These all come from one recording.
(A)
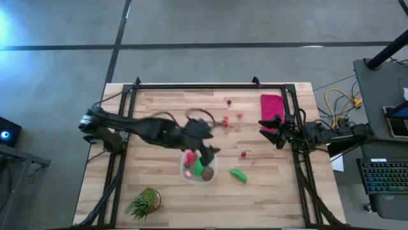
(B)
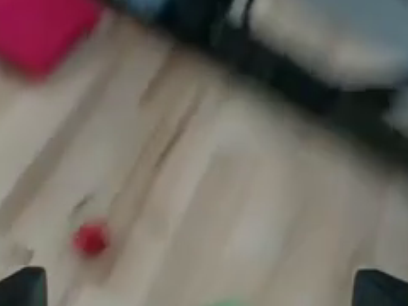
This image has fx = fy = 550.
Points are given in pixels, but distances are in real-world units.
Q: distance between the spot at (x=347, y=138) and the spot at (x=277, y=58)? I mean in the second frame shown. ~14 centimetres
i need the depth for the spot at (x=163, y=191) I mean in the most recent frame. ~54 centimetres
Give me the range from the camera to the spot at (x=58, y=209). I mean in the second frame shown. ~48 centimetres
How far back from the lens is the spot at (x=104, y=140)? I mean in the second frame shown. ~55 centimetres
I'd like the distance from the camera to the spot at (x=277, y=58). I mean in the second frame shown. ~69 centimetres
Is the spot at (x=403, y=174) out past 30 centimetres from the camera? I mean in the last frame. yes
